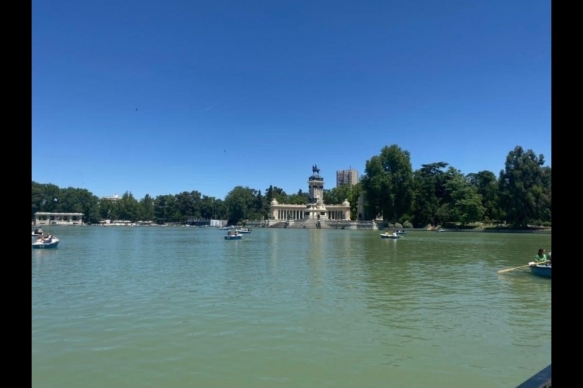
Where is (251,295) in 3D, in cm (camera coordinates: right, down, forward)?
(-128, 323, 1448)

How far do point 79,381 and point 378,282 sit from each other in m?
11.6

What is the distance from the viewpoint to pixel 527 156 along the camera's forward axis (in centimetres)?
6359

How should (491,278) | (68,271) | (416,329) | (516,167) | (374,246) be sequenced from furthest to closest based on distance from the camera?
1. (516,167)
2. (374,246)
3. (68,271)
4. (491,278)
5. (416,329)

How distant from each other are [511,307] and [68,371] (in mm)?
10855

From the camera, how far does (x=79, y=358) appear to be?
841cm

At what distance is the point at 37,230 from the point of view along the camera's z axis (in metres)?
49.6

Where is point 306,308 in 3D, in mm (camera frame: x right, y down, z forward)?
(403, 3109, 12352)

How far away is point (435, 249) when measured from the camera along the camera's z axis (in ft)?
115

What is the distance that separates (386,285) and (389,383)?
9.23m

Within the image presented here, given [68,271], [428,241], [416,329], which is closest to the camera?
[416,329]

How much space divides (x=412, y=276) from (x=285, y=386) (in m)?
12.8

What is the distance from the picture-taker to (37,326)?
10781mm

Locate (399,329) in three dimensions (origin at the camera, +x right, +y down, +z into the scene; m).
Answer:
(2.37, 3.00, 10.03)

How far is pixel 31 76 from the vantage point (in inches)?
47.2

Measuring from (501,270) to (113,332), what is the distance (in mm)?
16001

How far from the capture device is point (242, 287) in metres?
16.1

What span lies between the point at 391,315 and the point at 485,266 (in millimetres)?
13223

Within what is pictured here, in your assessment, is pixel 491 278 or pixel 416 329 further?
pixel 491 278

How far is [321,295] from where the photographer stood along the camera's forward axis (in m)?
14.3

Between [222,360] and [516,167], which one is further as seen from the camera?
[516,167]

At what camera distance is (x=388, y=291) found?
49.1 feet

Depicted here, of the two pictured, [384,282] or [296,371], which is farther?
[384,282]
